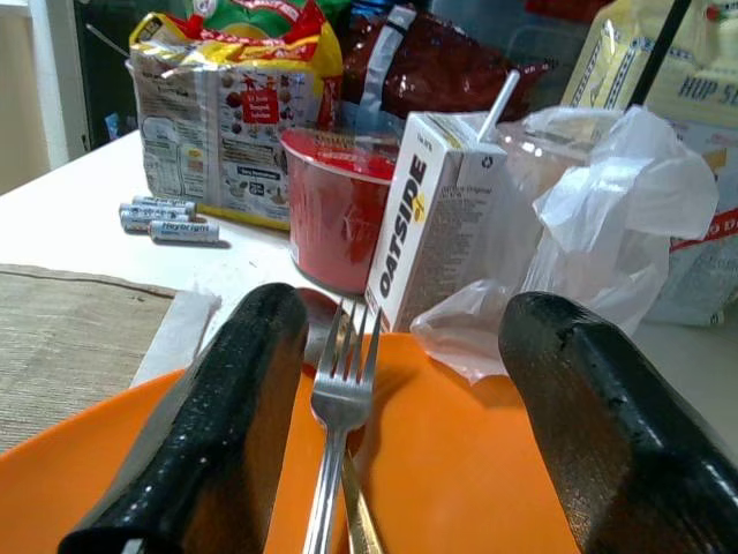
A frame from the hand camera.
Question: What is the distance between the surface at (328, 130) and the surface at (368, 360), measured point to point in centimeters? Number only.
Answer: 18

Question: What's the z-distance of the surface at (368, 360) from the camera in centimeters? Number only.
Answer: 21

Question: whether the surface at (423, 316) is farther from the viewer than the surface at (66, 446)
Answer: yes

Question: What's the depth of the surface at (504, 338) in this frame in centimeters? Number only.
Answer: 11

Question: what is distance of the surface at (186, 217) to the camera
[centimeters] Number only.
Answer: 33

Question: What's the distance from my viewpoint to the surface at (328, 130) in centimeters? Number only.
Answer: 33

